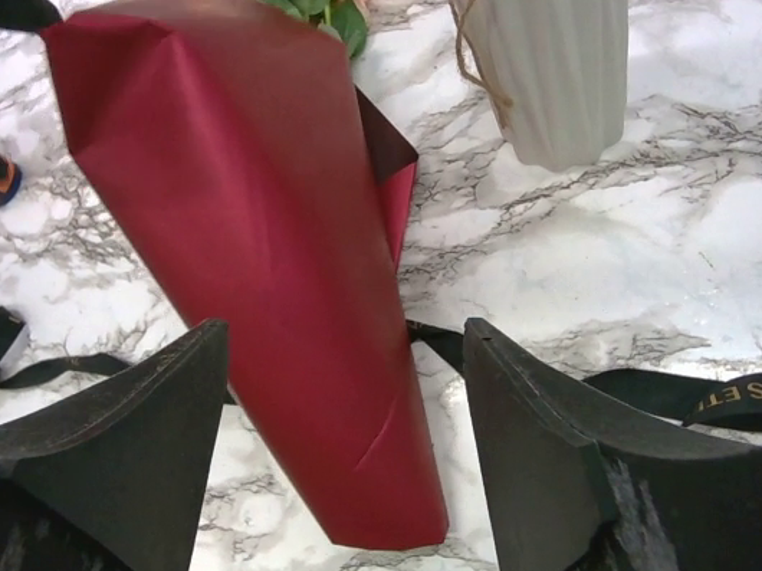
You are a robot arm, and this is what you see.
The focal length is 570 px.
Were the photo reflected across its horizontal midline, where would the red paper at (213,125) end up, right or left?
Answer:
Left
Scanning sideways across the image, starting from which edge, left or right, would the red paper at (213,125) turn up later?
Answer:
Right
